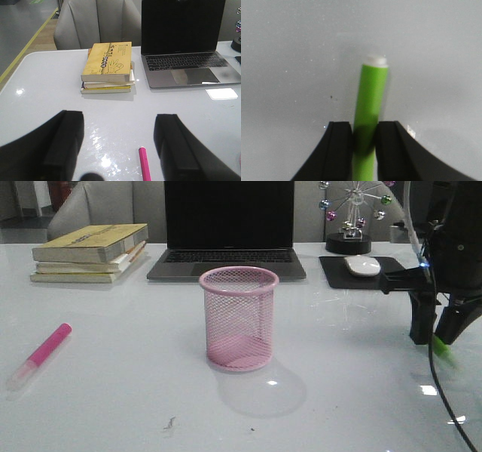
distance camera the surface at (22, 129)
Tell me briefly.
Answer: Looks like 18.5 inches.
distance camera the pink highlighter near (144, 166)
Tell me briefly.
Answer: Looks like 14.4 inches.
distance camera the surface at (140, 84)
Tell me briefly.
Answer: Looks like 23.5 inches.
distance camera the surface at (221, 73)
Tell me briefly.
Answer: Looks like 24.4 inches.
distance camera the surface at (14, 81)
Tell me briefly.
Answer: Looks like 24.9 inches.
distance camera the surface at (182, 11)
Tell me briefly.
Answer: Looks like 26.1 inches.
